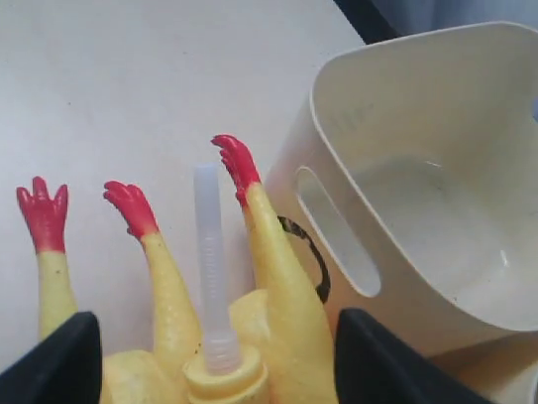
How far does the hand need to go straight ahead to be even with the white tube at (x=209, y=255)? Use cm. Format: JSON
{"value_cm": 11}
